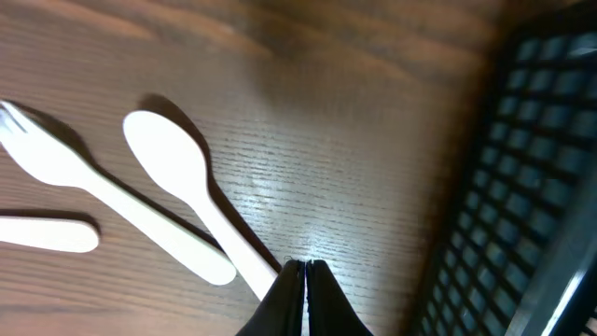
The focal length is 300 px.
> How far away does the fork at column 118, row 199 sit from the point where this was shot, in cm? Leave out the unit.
17.9
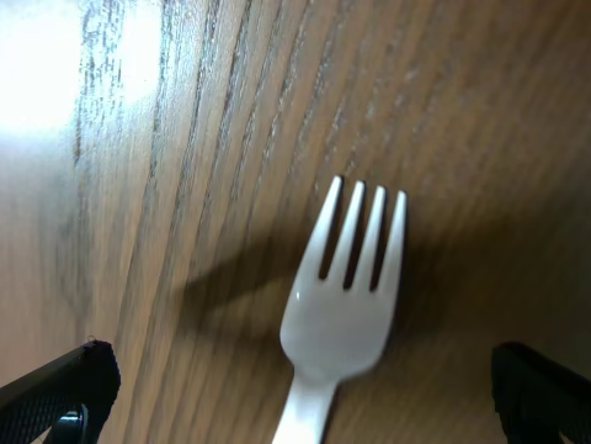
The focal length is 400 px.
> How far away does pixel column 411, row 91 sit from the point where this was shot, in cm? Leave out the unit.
8.6
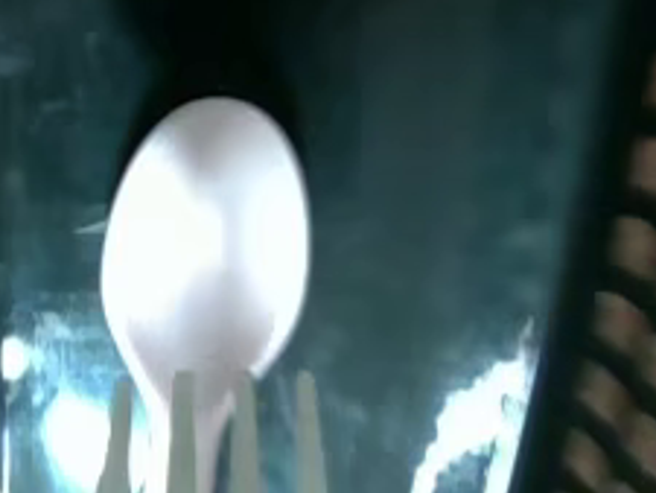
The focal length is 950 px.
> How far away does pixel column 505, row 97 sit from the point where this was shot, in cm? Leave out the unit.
15.7
